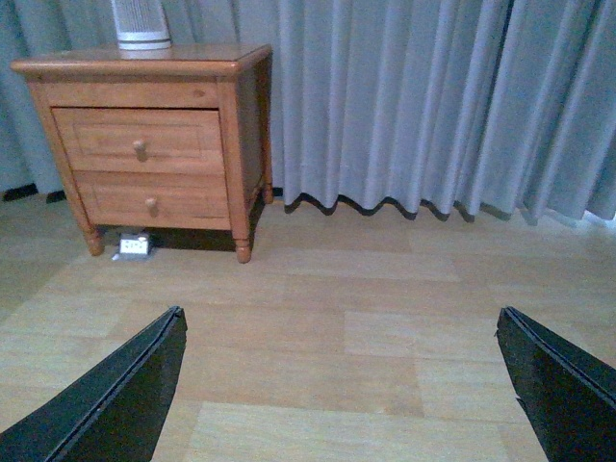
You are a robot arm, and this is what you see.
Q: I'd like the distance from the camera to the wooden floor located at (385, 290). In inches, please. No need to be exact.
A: Somewhere near 37 inches.
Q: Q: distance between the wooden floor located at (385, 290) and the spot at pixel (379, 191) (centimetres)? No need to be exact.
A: I'd say 36 centimetres.
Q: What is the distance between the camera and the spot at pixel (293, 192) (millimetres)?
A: Around 1207 millimetres.
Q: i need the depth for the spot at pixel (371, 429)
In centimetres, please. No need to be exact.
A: 64 centimetres, roughly.
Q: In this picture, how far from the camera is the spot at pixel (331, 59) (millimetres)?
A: I'd estimate 980 millimetres.
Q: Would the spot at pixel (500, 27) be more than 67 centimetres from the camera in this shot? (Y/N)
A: Y
